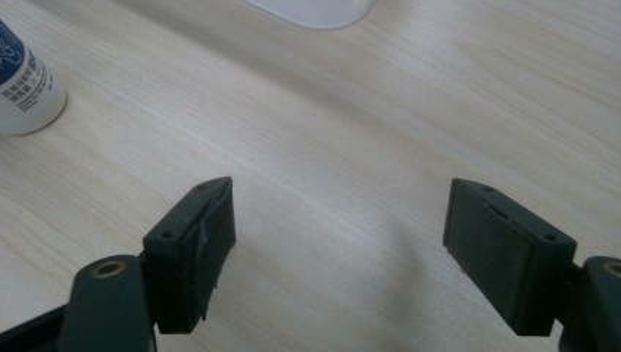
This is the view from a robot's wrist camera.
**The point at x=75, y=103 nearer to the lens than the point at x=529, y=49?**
yep

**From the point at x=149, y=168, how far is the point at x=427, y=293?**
roughly 0.111 meters

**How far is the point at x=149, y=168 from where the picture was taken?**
I'd estimate 0.120 meters.

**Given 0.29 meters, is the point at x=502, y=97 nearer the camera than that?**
yep

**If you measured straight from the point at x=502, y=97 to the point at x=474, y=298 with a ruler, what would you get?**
Around 0.092 meters, point to point.

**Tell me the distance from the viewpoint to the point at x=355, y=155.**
I'd say 0.131 meters.

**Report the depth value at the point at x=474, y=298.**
0.113 meters.

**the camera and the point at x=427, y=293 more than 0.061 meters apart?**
yep

